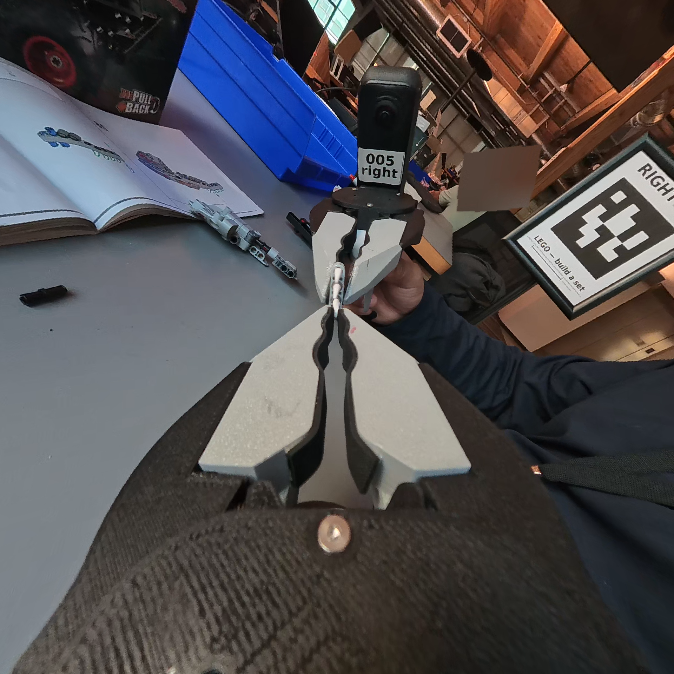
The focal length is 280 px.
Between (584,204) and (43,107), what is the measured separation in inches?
33.88

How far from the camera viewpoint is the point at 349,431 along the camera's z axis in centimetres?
7.4

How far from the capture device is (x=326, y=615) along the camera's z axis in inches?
1.62

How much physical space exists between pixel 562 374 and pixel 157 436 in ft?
1.454

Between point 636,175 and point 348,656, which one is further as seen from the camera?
point 636,175

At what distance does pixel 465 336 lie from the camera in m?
0.365

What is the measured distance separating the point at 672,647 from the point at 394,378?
0.205 meters

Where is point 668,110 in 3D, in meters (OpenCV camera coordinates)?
(3.397, -2.318, 2.897)

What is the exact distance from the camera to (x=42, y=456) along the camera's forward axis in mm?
102

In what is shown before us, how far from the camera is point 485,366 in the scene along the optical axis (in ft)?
1.232

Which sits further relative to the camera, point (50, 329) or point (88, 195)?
point (88, 195)

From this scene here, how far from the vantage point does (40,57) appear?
19.0cm

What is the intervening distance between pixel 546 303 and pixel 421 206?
16.549ft

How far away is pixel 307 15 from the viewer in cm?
80.7

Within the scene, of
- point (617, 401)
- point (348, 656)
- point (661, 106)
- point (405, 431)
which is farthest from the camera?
point (661, 106)

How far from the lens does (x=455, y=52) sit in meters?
4.785

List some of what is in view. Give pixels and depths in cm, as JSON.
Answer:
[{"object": "black box", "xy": [84, 47], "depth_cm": 20.3}, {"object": "open instruction booklet", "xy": [91, 175], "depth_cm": 17.2}, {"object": "grey part-built assembly", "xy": [240, 237], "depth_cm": 25.1}, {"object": "blue bin", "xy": [262, 98], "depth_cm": 39.4}, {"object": "beam", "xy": [337, 279], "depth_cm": 15.7}]

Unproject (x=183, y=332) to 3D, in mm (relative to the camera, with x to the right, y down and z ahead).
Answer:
(-92, -2, 170)
